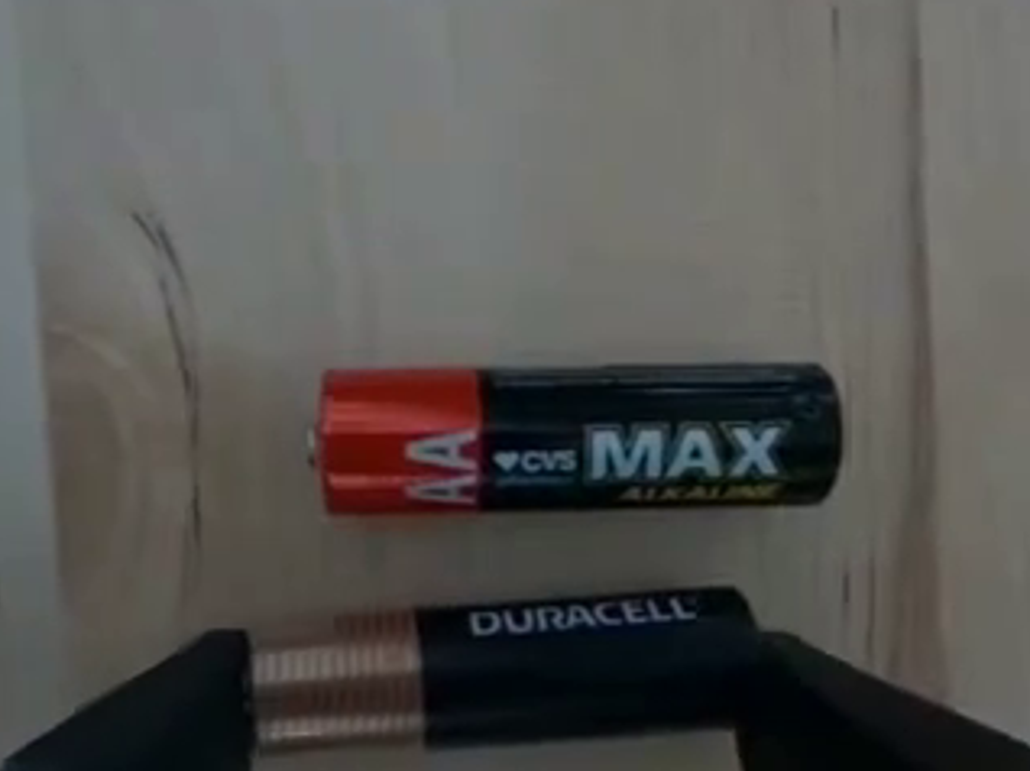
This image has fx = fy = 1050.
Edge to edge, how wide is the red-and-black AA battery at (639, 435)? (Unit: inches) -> Roughly 0.5 in.
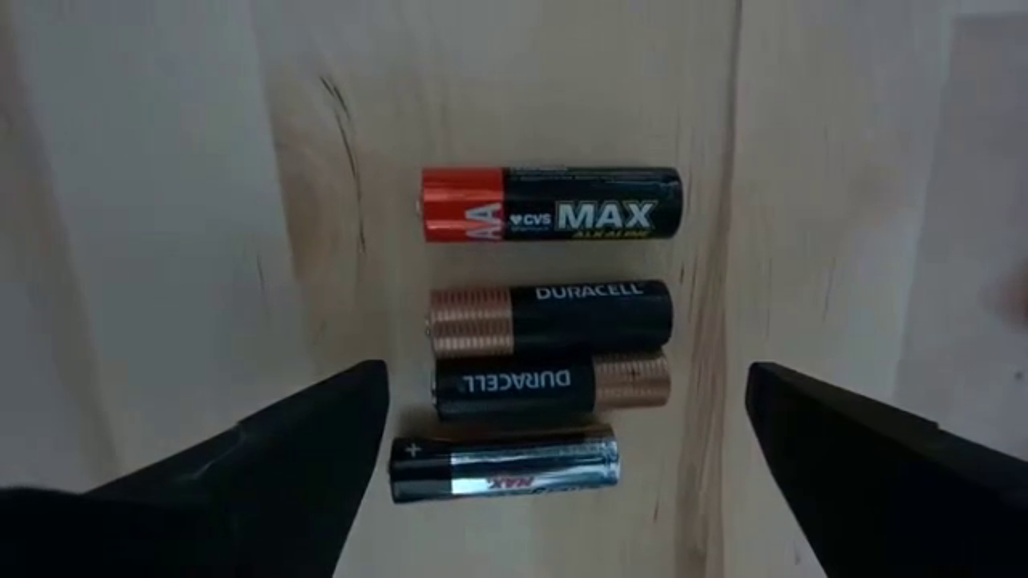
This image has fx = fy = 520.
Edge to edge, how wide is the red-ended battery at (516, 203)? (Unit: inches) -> Roughly 0.5 in.
